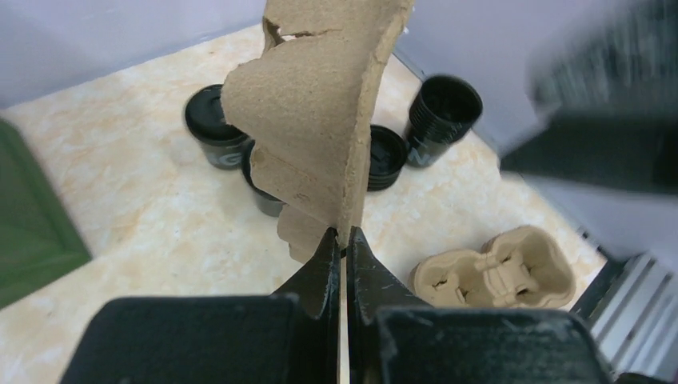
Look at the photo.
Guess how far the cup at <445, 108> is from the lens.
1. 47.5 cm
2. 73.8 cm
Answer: 1. 47.5 cm
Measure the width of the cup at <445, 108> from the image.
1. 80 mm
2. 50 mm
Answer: 1. 80 mm
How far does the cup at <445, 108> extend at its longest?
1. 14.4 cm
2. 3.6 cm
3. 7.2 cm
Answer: 1. 14.4 cm
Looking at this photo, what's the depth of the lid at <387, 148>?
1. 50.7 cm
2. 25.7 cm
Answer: 1. 50.7 cm
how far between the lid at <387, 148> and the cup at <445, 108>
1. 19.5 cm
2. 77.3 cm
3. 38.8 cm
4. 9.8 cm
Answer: 4. 9.8 cm
